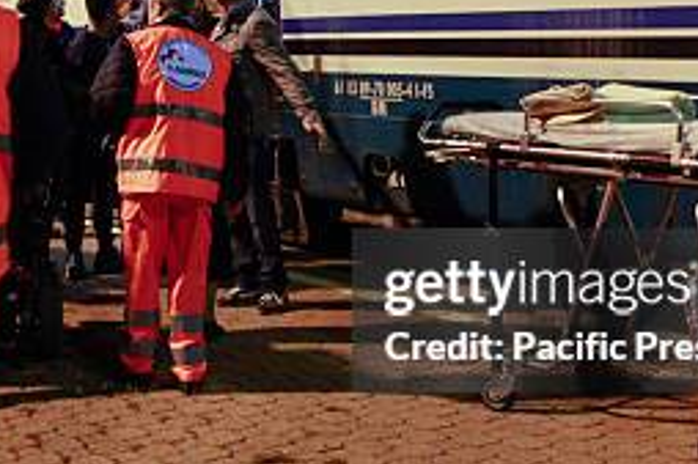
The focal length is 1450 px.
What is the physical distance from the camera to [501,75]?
7.00 metres

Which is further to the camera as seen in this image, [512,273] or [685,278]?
[512,273]

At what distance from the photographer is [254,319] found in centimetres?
741

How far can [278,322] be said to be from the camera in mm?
7346

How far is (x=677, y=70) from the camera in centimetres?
615

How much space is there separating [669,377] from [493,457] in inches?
53.4

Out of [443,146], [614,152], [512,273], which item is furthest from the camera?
[512,273]

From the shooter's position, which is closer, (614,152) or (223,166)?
(614,152)

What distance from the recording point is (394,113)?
305 inches

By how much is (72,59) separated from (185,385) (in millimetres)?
2946

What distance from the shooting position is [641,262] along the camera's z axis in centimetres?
588

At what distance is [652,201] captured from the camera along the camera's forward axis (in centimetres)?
653

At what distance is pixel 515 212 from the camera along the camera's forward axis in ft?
23.6

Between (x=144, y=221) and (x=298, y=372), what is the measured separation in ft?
3.19

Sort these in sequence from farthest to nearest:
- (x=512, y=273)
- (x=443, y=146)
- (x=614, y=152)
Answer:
(x=512, y=273)
(x=443, y=146)
(x=614, y=152)

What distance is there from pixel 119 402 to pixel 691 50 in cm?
275

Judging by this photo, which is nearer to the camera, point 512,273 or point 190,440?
point 190,440

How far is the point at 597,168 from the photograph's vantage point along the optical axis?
512 centimetres

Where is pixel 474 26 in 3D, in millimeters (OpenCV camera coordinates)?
(609, -1009, 7126)

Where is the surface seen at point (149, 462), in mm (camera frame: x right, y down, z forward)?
(-708, 818, 5163)

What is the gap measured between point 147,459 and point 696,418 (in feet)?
6.81

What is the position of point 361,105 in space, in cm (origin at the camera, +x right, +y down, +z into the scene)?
(7, -69, 797)

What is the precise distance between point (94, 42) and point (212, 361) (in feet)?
8.26
